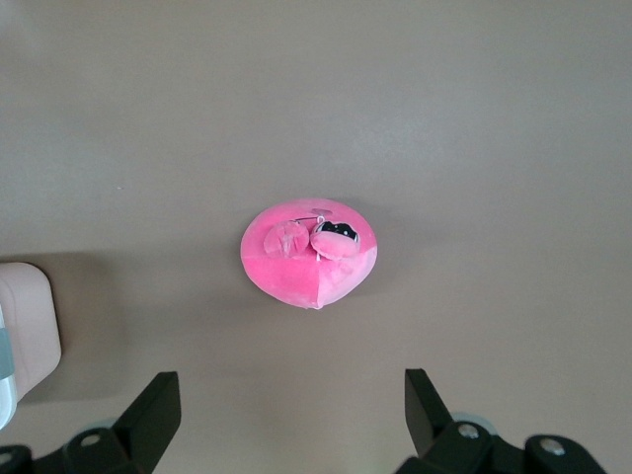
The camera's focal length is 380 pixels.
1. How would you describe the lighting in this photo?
The lighting is soft and fairly even, with faint shadows beside the objects.
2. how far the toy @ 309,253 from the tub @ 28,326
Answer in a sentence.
The toy @ 309,253 and the tub @ 28,326 are 43.2 cm apart.
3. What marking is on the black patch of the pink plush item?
Small white specks
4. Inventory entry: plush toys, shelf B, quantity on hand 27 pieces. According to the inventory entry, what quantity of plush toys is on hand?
27 pieces
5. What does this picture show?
A pink plush toy sits on a plain grey surface, with a pale container partly visible at the left and two black gripper fingers at the bottom.
